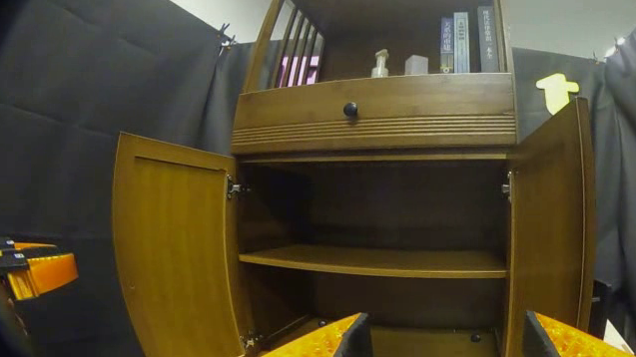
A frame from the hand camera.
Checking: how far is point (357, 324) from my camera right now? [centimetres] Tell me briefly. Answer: From the viewpoint of this photo, point (357, 324) is 13.7 centimetres away.
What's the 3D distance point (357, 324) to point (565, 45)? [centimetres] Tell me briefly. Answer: The distance from point (357, 324) to point (565, 45) is 180.9 centimetres.
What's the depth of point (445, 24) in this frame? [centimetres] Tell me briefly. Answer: The camera is separated from point (445, 24) by 69.1 centimetres.
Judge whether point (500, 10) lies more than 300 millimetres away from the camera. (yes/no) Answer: yes
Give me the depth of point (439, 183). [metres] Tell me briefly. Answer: Point (439, 183) is at a depth of 0.784 metres.
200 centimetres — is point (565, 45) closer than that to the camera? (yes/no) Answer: yes
